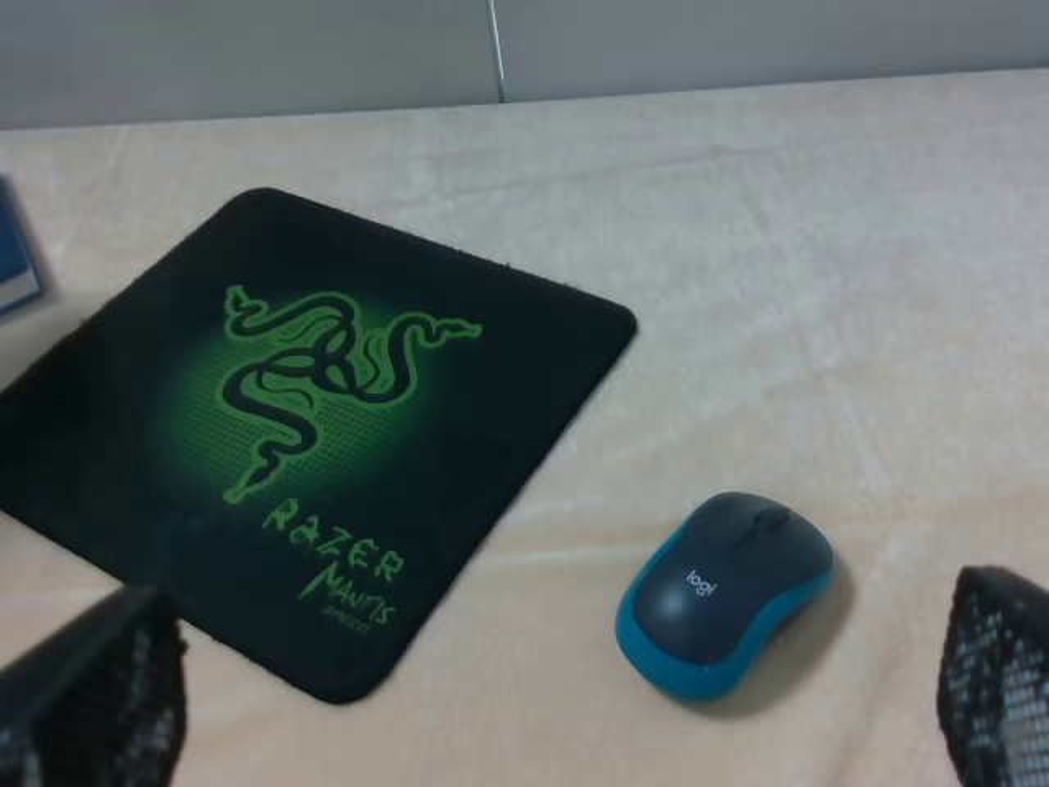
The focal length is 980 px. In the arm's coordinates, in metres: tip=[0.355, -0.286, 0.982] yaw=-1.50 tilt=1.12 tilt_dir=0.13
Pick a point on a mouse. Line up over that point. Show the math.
Mouse: at (744, 564)
Spot straight below the gripper: below the picture
Gap right in the picture: about 0.054 m
Gap up in the picture: about 0.144 m
Picture right, in the arm's axes = (cos(yaw), sin(yaw)) = (cos(-1.50), sin(-1.50)) = (0.071, -0.997)
Picture up, in the arm's axes = (-sin(yaw), cos(yaw)) = (0.997, 0.071)
Move = gap right * picture right + gap up * picture up = 0.054 * (0.071, -0.997) + 0.144 * (0.997, 0.071) = (0.147, -0.044) m
Target = tip + move = (0.355, -0.286) + (0.147, -0.044) = (0.502, -0.330) m
Distance to move = sqrt(0.147^2 + (-0.044)^2) = 0.153 m
Already lined up (within 0.02 m)? 0.153 >= 0.02, so no
